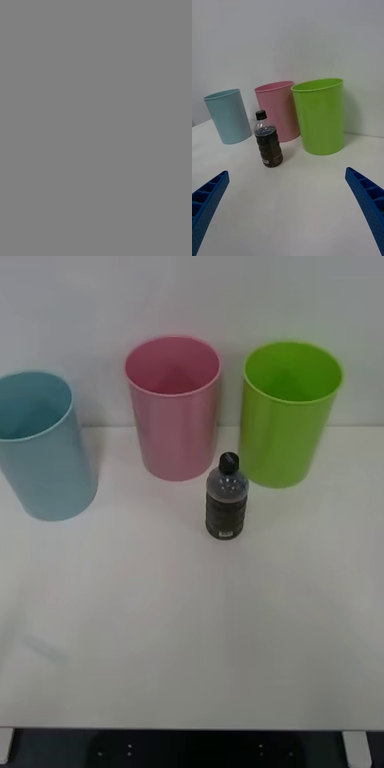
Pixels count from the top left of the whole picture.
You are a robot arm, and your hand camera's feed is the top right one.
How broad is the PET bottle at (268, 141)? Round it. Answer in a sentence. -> I'd say 0.07 metres.
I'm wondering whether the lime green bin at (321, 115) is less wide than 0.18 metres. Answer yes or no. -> Yes
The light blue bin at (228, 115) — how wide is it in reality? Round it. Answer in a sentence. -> I'd say 0.15 metres.
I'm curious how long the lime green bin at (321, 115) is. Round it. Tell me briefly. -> Approximately 0.27 metres.
